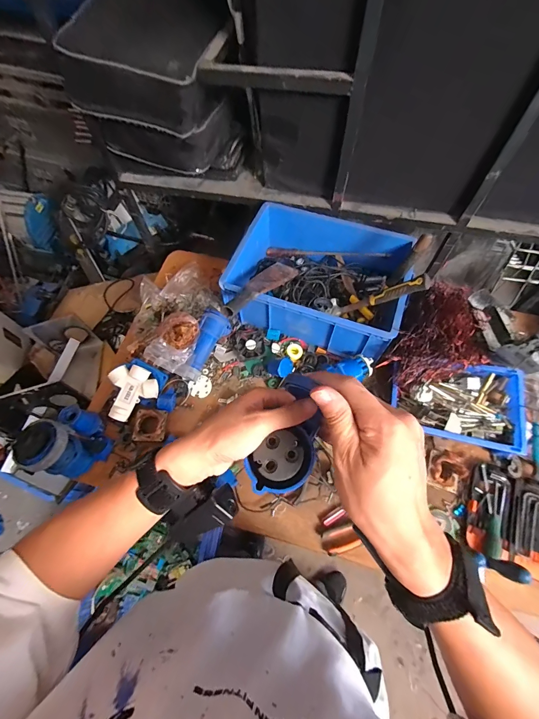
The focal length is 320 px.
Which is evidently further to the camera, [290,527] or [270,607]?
[290,527]

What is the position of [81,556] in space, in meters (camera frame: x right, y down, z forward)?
(-0.170, 0.178, 0.287)

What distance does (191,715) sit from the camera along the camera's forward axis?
0.241 metres

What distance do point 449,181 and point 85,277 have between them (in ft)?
5.059

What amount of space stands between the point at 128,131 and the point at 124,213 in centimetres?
72.2

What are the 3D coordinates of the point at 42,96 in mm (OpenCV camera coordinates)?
(-1053, -1222, 1476)

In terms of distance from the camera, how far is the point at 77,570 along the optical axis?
0.290m

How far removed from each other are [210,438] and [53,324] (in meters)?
1.254

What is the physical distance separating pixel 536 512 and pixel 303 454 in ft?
2.713

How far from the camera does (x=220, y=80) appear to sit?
773 mm

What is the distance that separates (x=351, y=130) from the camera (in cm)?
79.2

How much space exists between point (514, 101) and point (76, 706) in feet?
3.875

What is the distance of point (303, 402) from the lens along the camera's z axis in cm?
28.5

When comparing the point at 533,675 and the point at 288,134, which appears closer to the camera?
the point at 533,675

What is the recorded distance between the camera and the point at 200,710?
0.247 metres

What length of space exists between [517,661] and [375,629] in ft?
4.146

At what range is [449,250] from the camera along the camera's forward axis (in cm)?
103.6

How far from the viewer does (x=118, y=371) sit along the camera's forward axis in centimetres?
82.9

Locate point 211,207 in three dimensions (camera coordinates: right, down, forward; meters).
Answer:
(-0.354, -0.935, 1.953)

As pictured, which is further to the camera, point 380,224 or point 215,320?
point 380,224

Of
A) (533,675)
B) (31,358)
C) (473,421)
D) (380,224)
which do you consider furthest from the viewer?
(31,358)

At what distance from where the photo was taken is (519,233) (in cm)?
94.1

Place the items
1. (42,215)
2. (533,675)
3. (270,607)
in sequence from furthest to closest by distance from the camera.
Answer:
(42,215) → (270,607) → (533,675)
